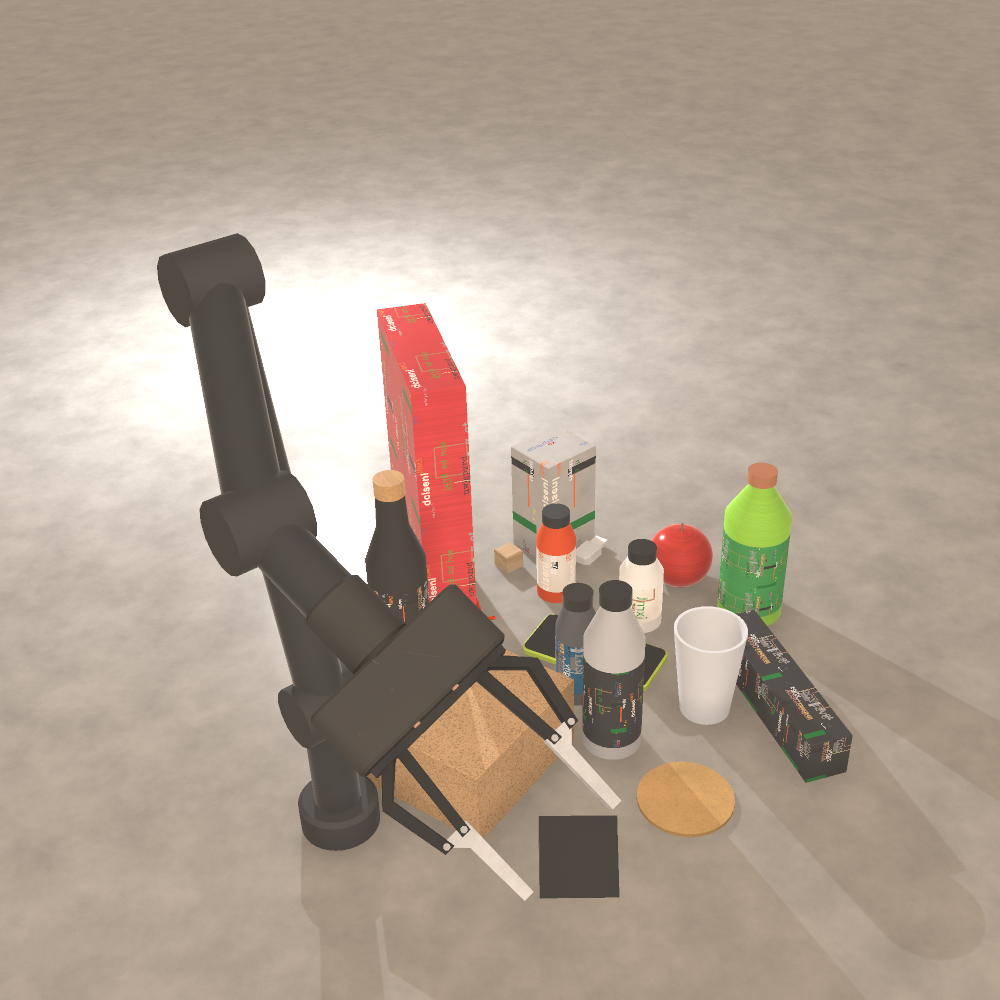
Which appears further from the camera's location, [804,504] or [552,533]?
[804,504]

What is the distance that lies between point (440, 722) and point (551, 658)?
21.1 centimetres

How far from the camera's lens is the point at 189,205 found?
2490 millimetres

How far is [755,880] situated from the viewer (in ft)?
3.53

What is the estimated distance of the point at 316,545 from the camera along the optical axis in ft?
2.74

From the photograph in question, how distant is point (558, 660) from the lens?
124.5 cm

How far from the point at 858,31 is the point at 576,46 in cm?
78.6

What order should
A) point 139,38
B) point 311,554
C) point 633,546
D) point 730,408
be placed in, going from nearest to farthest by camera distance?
point 311,554
point 633,546
point 730,408
point 139,38

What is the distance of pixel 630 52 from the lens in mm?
3372

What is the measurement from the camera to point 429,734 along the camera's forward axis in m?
1.12

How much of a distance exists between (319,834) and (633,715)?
305 millimetres

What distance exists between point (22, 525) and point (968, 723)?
43.78 inches

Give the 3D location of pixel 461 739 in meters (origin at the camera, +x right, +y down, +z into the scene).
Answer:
(-0.034, 0.211, 1.115)

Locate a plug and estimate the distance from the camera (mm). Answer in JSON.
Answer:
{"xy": [590, 550], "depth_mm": 1460}

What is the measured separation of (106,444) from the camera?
5.644ft

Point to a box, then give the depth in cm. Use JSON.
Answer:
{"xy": [791, 705], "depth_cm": 118.4}

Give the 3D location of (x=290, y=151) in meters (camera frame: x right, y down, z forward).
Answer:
(-0.456, -0.759, 2.754)

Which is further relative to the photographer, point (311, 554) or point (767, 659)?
point (767, 659)

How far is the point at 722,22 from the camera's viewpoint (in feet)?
11.88
